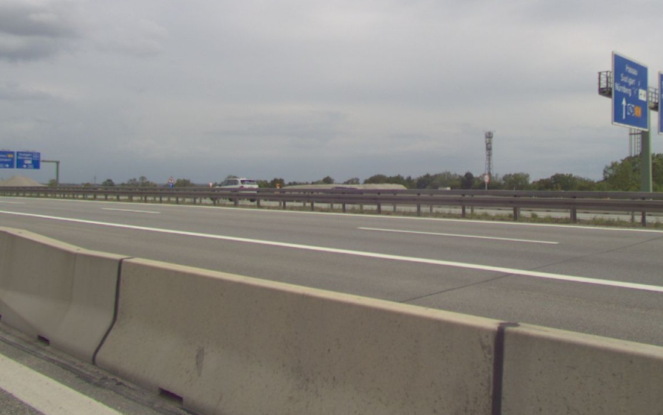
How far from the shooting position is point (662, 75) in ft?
132

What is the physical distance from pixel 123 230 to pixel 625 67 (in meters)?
31.1

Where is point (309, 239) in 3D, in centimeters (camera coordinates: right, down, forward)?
(-50, 73, 1433)

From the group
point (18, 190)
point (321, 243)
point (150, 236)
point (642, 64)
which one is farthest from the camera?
point (18, 190)

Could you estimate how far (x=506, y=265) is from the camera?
957cm

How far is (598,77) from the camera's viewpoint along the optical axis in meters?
35.0

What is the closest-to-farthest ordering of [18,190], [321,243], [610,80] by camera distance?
[321,243]
[610,80]
[18,190]

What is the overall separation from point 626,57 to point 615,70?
1963 mm

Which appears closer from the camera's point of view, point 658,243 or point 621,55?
point 658,243

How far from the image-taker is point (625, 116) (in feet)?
117

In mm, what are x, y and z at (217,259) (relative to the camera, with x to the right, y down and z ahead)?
(-2084, 911, 11260)

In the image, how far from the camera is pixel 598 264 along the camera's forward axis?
9563mm

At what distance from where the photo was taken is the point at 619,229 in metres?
15.3

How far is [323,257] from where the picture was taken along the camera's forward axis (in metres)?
11.1

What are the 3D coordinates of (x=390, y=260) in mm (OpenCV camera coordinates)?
(1040, 889, 10561)

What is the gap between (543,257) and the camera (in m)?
10.4

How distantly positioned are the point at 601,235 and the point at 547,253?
3.69m

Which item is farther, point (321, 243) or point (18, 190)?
point (18, 190)

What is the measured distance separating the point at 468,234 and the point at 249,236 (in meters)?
5.50

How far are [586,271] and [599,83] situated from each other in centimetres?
3012

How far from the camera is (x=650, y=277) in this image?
27.2ft

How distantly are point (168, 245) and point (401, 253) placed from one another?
5544 mm

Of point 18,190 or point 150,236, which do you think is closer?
point 150,236
